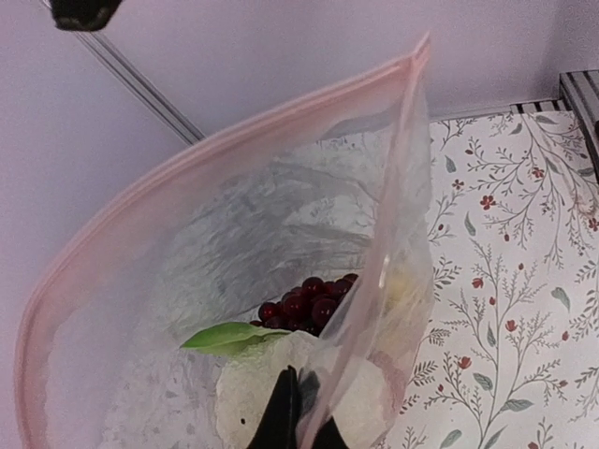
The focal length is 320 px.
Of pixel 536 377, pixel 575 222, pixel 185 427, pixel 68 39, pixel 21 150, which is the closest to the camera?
pixel 536 377

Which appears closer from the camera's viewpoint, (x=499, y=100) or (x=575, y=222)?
(x=575, y=222)

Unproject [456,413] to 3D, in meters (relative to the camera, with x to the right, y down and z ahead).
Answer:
(0.144, 0.175, 0.227)

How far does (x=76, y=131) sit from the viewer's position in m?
0.472

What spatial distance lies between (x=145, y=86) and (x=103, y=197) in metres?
0.247

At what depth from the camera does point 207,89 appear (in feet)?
1.857

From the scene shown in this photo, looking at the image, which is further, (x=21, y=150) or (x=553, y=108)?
(x=21, y=150)

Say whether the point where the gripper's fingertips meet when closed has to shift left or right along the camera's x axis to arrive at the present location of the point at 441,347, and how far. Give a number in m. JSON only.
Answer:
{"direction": "right", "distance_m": 0.139}

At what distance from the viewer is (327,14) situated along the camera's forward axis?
0.385m

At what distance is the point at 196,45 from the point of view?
0.478 metres

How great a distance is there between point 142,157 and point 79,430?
55.7cm

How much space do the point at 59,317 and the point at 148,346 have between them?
170 millimetres

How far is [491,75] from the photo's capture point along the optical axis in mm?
386

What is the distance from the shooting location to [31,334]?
375 millimetres

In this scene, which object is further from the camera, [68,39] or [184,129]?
[184,129]

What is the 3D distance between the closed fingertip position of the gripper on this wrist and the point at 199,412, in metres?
0.358

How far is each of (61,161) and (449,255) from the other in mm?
610

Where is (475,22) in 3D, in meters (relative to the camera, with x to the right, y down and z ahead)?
(0.244, -0.269, 0.329)

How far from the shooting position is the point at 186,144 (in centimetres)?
69.2

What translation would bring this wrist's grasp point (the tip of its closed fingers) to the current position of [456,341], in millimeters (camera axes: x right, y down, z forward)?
(152, 64, 171)

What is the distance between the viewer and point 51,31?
0.405m

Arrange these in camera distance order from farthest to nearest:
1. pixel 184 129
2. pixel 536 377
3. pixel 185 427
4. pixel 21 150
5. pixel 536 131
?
1. pixel 184 129
2. pixel 21 150
3. pixel 185 427
4. pixel 536 131
5. pixel 536 377

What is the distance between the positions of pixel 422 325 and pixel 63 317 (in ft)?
1.823

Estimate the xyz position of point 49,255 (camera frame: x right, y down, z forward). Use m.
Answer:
(-0.418, 0.060, 0.426)

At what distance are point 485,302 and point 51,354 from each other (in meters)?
0.640

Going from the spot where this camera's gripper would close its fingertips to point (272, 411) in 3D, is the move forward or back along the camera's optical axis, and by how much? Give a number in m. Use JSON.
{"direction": "back", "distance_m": 0.025}

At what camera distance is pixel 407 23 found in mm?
365
